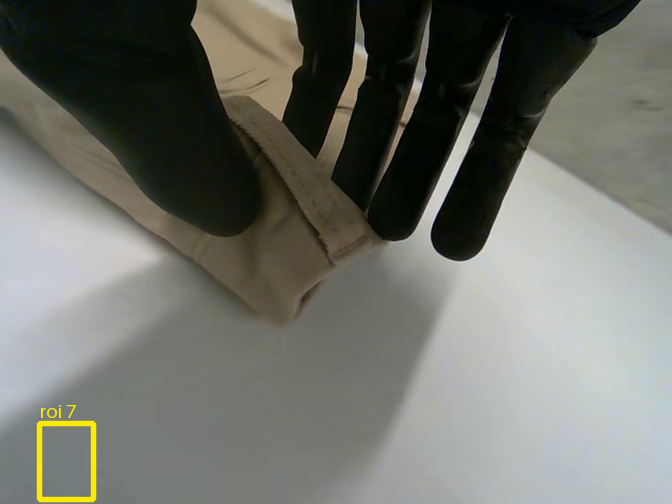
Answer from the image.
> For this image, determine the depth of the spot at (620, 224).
Approx. 0.448 m
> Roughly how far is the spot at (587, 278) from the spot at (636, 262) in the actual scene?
Approx. 0.111 m
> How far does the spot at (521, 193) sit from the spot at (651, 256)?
Approx. 0.140 m
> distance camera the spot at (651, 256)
Approx. 0.377 m
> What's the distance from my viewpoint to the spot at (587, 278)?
Approx. 0.270 m
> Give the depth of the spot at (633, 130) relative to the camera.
Approx. 0.504 m
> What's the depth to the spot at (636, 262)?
Approx. 0.340 m
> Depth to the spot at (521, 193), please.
Approx. 0.362 m
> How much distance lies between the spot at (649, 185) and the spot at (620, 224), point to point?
Approx. 0.121 m
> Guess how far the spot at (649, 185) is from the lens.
Approx. 0.517 m
